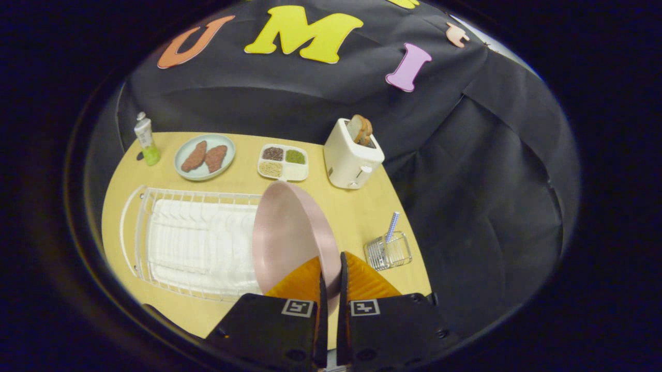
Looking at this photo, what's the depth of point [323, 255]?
Around 0.109m.
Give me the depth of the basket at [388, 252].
Roughly 0.364m.
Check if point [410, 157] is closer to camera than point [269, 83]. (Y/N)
N
